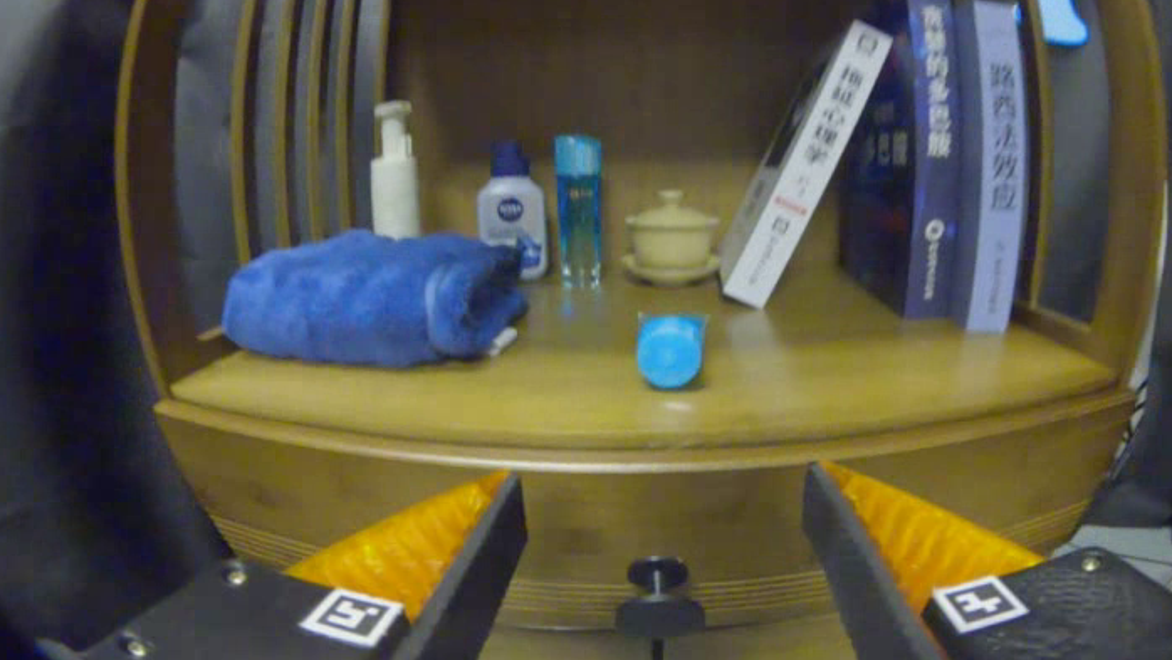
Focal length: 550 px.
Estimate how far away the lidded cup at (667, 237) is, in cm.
45.1
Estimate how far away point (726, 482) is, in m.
0.205
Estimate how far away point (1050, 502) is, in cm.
21.9
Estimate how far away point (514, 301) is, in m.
0.360
